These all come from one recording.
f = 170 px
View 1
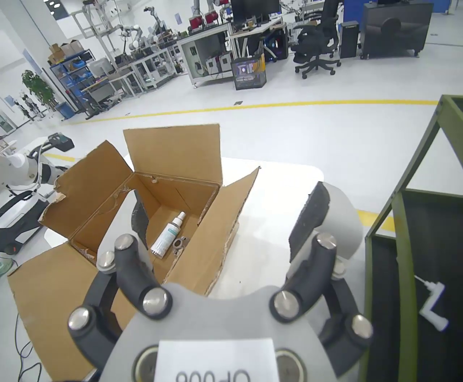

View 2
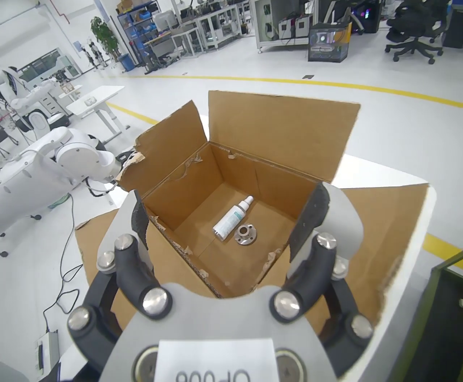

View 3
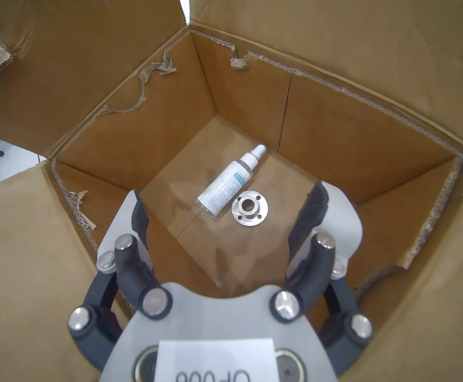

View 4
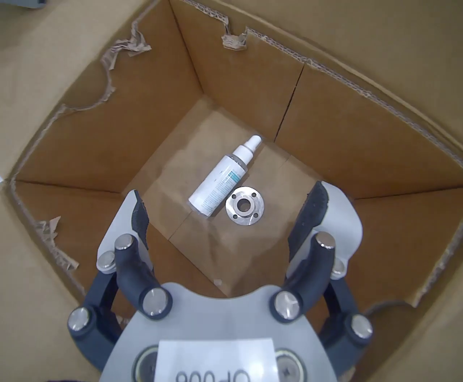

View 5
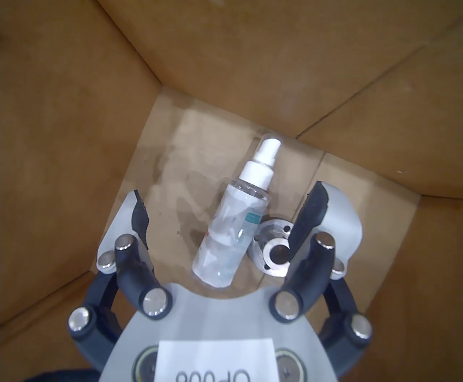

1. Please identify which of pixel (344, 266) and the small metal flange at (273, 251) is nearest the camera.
pixel (344, 266)
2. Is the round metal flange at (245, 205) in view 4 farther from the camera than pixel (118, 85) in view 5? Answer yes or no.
yes
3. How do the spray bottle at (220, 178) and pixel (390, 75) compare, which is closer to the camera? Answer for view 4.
pixel (390, 75)
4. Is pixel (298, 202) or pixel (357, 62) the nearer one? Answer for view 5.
pixel (357, 62)
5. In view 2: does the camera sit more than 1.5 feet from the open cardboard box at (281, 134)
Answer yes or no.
no
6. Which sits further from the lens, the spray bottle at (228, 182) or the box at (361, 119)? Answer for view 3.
the spray bottle
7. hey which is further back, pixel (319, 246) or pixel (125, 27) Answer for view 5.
pixel (125, 27)
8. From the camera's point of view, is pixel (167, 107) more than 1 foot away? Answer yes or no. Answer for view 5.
no
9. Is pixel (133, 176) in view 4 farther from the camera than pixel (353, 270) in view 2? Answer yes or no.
yes
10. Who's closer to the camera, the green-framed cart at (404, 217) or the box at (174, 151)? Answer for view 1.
the box
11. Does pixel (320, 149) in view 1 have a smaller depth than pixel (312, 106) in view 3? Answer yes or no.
no
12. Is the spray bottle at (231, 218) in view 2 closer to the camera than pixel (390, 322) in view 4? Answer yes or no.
no
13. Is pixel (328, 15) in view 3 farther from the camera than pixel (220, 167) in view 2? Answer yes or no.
no
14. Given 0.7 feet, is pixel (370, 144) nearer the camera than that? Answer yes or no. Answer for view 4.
yes
